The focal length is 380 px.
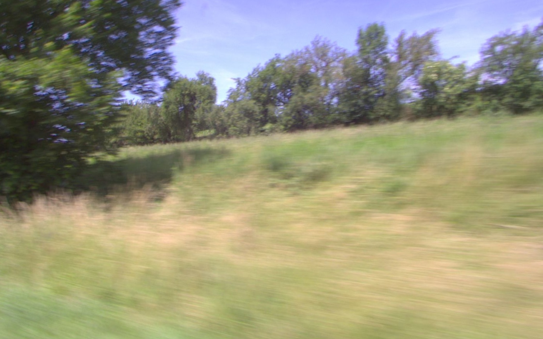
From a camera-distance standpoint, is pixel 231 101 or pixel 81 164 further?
pixel 231 101

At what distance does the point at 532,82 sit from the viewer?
72.2ft

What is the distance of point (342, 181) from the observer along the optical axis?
8712 mm

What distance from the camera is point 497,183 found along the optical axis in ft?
23.0

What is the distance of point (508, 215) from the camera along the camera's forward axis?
21.0ft

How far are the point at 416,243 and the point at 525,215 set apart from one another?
92.1 inches

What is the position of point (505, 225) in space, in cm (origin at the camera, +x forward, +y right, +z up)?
(647, 374, -87)

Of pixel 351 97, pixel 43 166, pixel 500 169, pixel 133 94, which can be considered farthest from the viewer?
pixel 351 97

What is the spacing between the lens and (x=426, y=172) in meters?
6.97

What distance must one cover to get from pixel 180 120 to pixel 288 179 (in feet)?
120

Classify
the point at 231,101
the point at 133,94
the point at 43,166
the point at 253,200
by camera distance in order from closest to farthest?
1. the point at 253,200
2. the point at 43,166
3. the point at 133,94
4. the point at 231,101

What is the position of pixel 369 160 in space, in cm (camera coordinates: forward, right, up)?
(914, 227, 21)

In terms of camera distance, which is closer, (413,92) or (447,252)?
(447,252)

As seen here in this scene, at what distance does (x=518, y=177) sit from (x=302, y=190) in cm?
414

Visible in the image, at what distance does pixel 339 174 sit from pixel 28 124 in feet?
27.9

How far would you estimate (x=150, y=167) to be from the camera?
12626 mm

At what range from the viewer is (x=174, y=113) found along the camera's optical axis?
132 ft

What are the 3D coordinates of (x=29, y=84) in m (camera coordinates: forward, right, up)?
(7.51, -5.01, 1.71)

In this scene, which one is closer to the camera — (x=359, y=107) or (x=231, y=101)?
(x=359, y=107)

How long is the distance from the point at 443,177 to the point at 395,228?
2567 mm

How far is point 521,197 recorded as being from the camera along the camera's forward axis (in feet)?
21.7

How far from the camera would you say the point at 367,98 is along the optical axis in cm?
2945

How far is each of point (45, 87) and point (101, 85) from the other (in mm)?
1936
